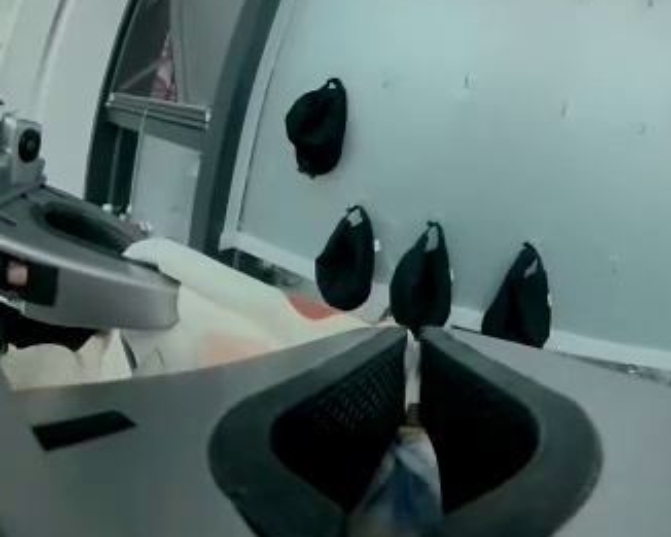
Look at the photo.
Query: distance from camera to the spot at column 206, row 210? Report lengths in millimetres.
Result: About 877mm
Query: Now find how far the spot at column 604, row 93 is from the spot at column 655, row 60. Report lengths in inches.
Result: About 6.1in
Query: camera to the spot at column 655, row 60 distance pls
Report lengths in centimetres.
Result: About 32.9cm
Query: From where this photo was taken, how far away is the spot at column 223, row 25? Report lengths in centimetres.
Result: About 94.5cm
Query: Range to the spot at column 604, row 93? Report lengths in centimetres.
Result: About 41.3cm
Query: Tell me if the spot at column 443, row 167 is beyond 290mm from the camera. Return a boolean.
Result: True
